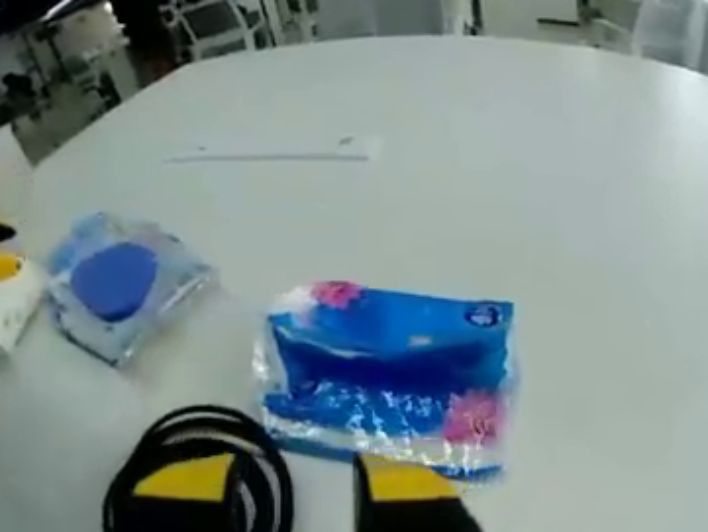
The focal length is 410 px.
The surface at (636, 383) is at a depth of 19.4cm.
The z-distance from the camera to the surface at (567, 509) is 15.4cm.
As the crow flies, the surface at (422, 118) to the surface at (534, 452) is 39.9cm.
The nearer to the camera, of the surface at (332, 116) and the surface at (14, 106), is the surface at (332, 116).
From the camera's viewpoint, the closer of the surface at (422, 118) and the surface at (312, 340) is the surface at (312, 340).
